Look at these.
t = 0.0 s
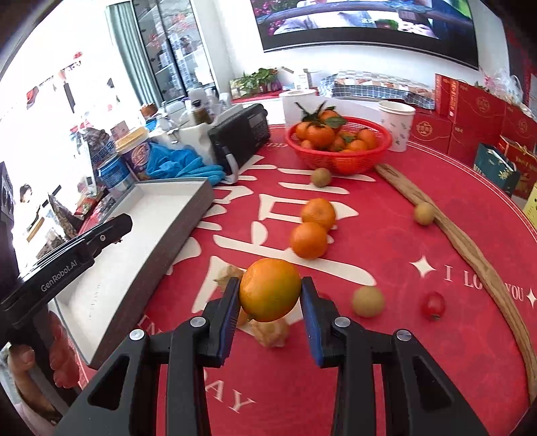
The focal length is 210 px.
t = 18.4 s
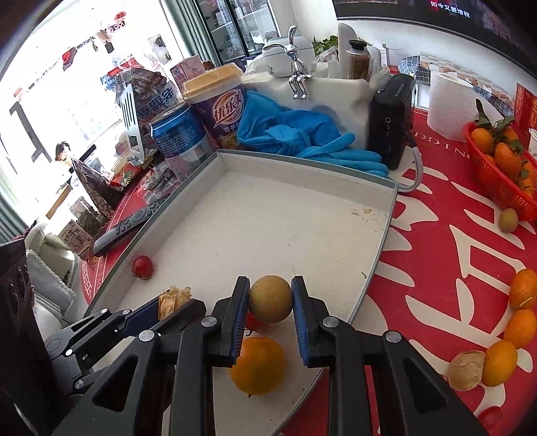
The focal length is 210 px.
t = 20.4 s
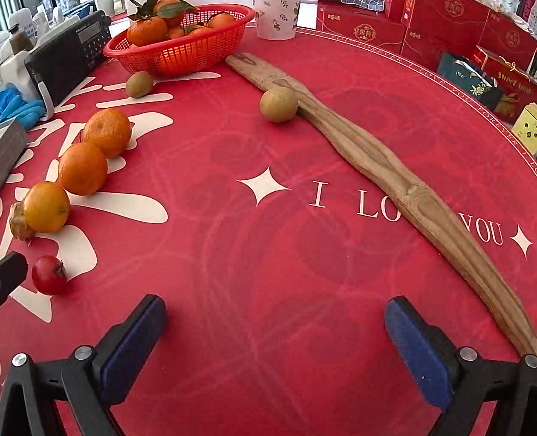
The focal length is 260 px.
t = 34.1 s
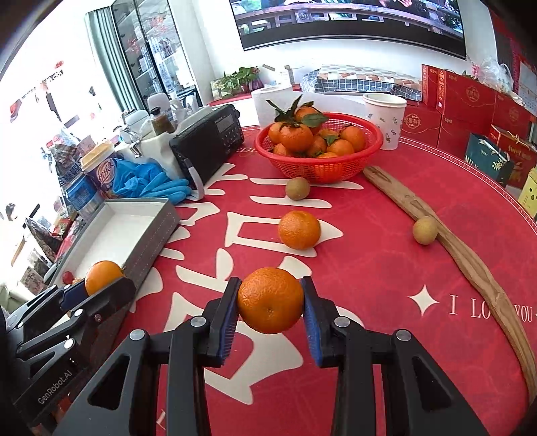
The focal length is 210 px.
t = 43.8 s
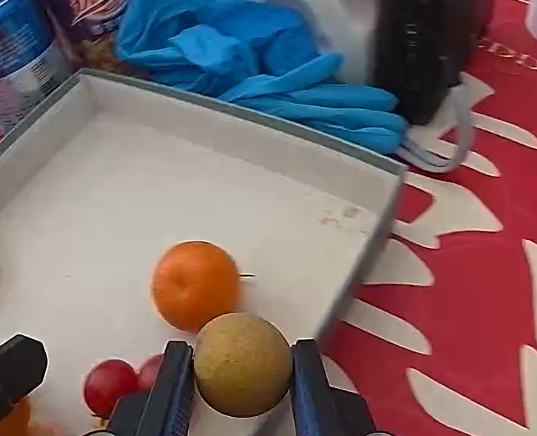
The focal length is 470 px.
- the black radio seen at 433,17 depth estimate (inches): 8.0
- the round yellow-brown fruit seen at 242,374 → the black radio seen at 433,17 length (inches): 7.3
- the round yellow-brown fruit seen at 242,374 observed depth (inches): 4.0
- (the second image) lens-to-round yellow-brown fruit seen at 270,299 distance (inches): 4.1
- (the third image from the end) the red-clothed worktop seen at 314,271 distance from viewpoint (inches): 4.9
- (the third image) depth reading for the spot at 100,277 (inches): 4.8
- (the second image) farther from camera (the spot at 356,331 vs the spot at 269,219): spot at 269,219
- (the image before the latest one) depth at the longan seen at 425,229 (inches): 5.8
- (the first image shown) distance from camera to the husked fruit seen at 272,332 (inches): 5.4
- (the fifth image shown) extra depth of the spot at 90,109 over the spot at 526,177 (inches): 2.4
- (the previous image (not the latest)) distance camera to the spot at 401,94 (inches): 37.1
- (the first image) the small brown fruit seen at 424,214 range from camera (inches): 7.2
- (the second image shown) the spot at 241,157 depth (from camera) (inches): 9.0
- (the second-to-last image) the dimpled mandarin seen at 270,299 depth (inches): 3.7
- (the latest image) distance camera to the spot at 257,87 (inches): 9.4
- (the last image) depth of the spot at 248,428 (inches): 6.5
